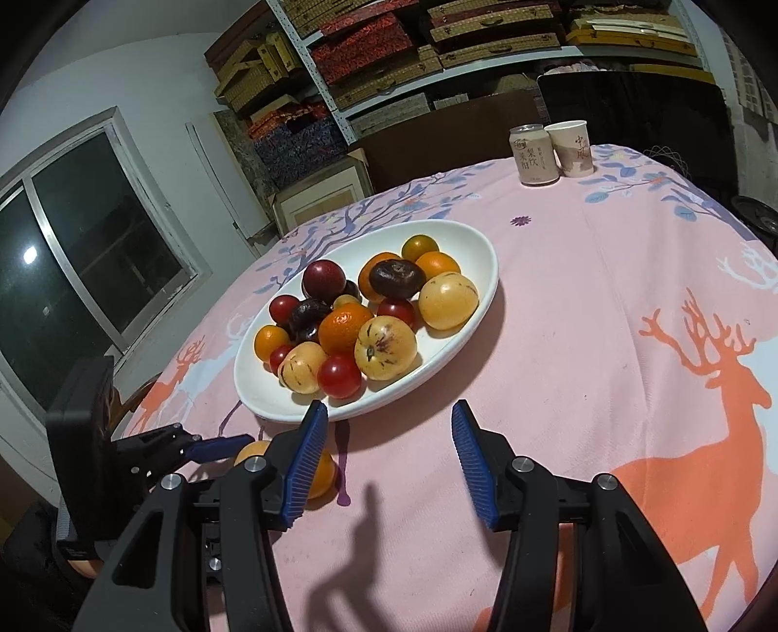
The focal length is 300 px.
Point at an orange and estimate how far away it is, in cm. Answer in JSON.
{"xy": [339, 330], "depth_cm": 20.8}
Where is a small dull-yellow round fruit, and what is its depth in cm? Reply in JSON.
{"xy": [447, 297], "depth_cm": 19.7}
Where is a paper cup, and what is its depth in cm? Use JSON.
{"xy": [568, 137], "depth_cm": 30.7}
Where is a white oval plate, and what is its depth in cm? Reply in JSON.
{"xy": [260, 391], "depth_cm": 23.3}
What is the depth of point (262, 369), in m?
0.27
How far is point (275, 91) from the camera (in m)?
1.21
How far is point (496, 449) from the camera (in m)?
0.09
